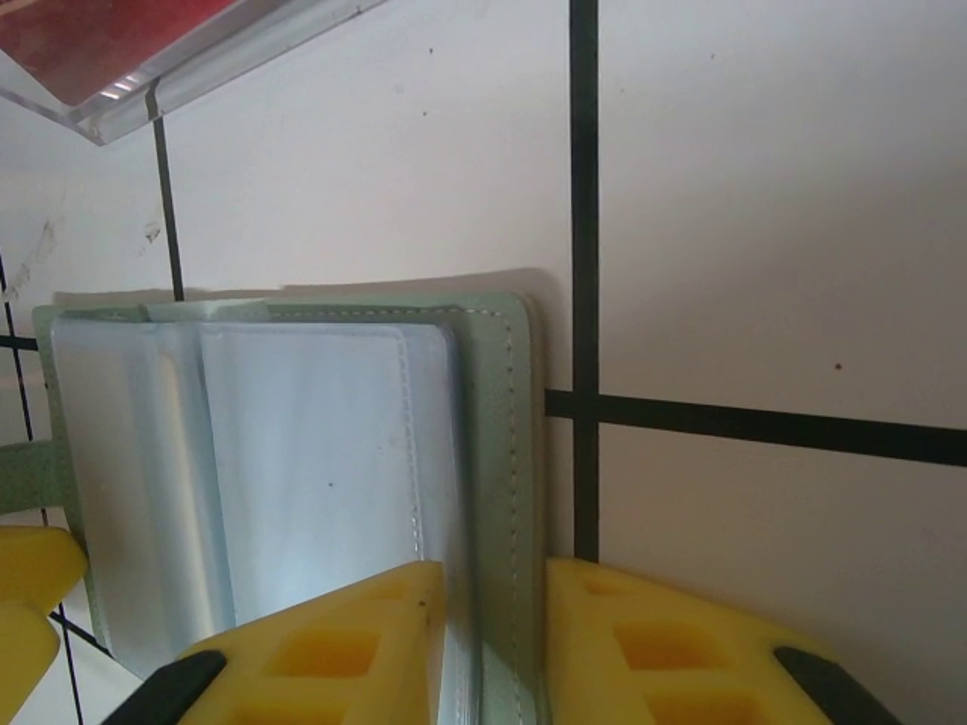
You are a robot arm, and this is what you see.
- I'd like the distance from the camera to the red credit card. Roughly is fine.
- 0.11 m
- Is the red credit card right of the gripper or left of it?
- left
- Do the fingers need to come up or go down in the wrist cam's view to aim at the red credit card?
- up
